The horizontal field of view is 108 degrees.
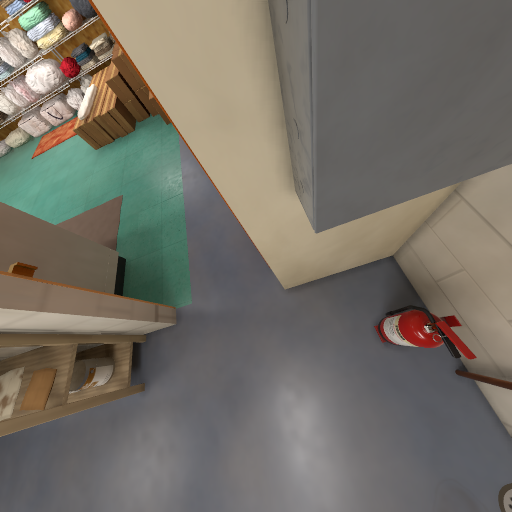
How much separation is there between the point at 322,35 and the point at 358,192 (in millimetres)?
227

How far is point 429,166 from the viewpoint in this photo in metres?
0.306

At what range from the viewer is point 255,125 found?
0.320 m

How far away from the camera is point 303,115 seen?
8.81 inches

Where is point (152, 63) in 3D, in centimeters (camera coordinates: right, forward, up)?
(-12.8, 23.0, 23.8)

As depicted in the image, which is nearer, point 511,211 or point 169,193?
point 511,211

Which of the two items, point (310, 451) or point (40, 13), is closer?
point (310, 451)

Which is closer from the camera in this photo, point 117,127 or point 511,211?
point 511,211

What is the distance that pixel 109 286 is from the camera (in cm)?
163.6

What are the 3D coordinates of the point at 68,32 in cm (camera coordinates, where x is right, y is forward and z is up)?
(-329.3, 326.3, 392.5)

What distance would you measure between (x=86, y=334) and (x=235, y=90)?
4.815 ft

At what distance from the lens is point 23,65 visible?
337.4 centimetres

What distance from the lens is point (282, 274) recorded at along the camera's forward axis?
1026 millimetres

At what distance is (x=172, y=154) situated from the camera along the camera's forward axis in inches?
94.61

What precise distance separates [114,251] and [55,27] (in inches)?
175.13

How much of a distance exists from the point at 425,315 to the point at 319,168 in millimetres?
832

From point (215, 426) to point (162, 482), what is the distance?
428mm

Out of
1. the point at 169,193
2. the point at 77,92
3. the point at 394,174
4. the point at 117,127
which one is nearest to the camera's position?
the point at 394,174

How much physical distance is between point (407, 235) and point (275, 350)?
39.00 inches

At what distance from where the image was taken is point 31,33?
306.0cm

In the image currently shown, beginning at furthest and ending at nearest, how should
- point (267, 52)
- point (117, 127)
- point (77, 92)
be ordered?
1. point (77, 92)
2. point (117, 127)
3. point (267, 52)

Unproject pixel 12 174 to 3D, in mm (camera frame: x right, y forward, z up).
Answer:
(-5040, 3847, 1687)

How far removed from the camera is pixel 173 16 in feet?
0.667
